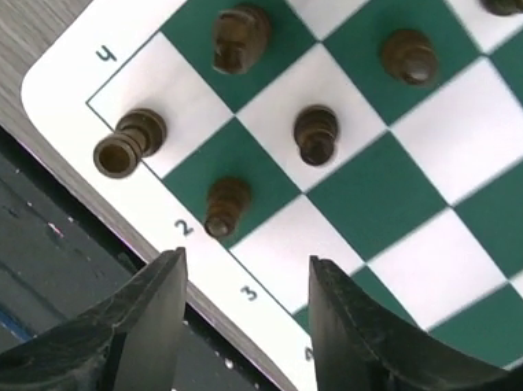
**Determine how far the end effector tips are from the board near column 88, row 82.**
Something like 8.7 cm.

